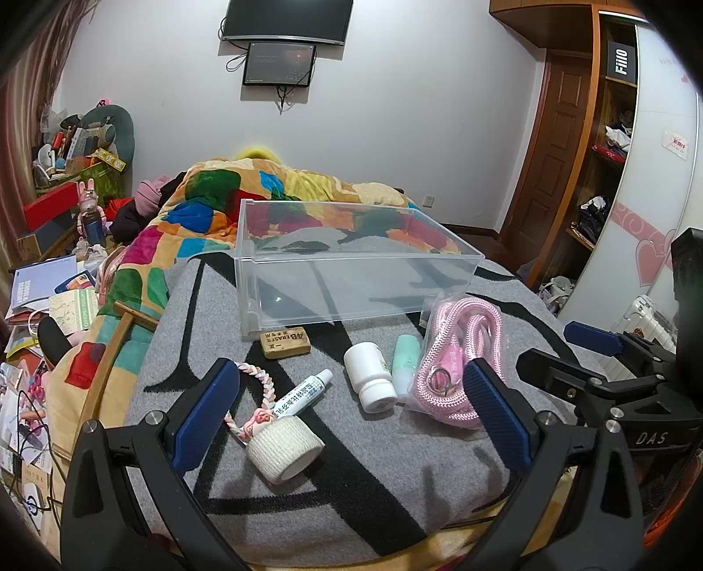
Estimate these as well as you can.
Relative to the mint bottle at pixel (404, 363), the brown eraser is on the left in the image.
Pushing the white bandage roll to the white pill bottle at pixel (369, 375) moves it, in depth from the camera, farther
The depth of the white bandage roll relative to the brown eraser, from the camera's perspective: closer.
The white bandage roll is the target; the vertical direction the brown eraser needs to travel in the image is down.
